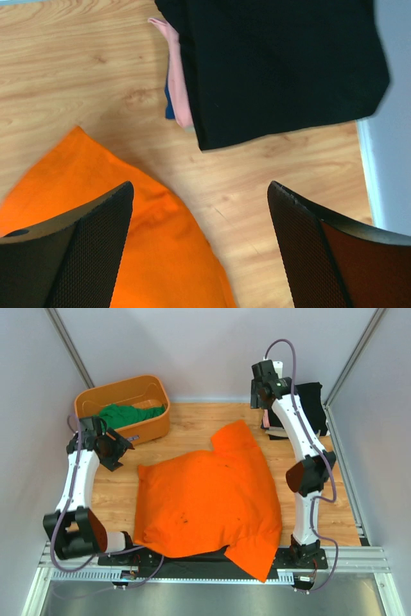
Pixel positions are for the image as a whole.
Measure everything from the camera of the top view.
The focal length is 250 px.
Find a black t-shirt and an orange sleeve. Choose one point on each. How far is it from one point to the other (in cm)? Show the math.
Black t-shirt: at (282, 64), depth: about 27.4 cm
Orange sleeve: at (154, 250), depth: about 37.5 cm
Gap across the image: about 29.4 cm
Depth gap = 37.5 - 27.4 = 10.1 cm
Distance = sqrt(gap across the image^2 + depth gap^2) = sqrt(29.4^2 + 10.1^2) = 31.1 cm
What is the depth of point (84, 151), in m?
0.353
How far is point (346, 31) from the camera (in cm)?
28.4
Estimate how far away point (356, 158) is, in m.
0.449
